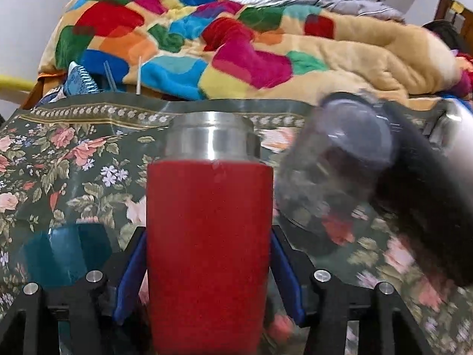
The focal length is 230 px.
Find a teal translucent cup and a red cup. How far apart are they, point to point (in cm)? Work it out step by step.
Teal translucent cup: pixel (65, 254), depth ≈ 10.4 cm
Red cup: pixel (208, 250), depth ≈ 8.6 cm
Gap in the image plane ≈ 8.0 cm
Depth gap = 10.4 - 8.6 = 1.8 cm
Distance = √(gap in the image plane² + depth gap²) = √(8.0² + 1.8²) = 8.2 cm
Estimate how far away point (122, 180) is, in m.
0.202
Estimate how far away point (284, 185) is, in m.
0.158
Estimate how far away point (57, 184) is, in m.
0.209
